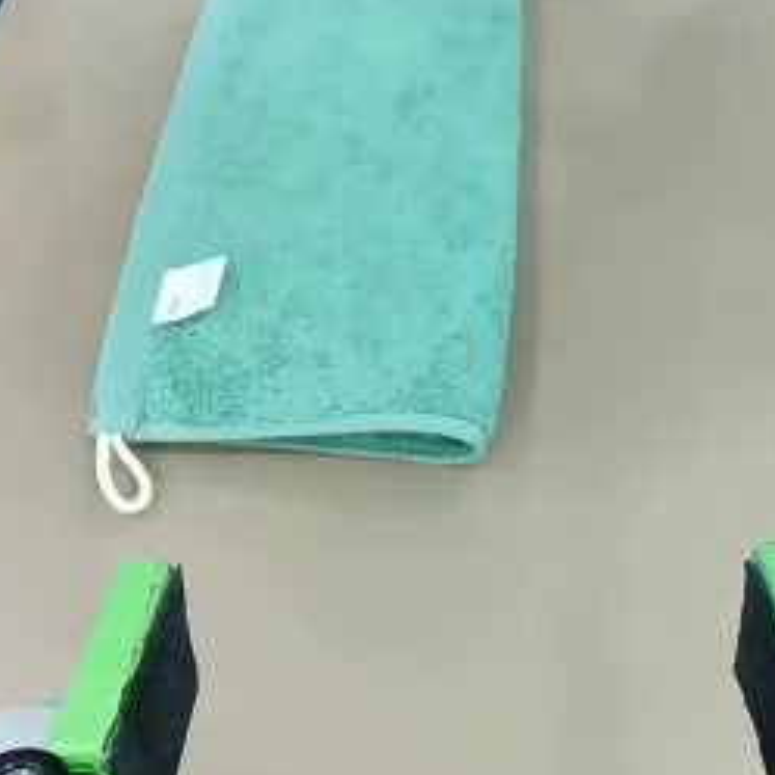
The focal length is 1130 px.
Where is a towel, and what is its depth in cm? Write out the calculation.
Position in the image: (331, 188)
Opposite edges: (149, 167), (517, 180)
Span in the image = √((517 - 149)² + (180 - 167)²) = 368 px
Real span ≈ 17.5 cm
Depth = focal length × real span / span in the image = 1130 × 17.5 / 368 = 53.7 cm
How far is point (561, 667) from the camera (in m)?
0.391
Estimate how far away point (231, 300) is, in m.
0.482
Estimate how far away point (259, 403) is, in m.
0.452
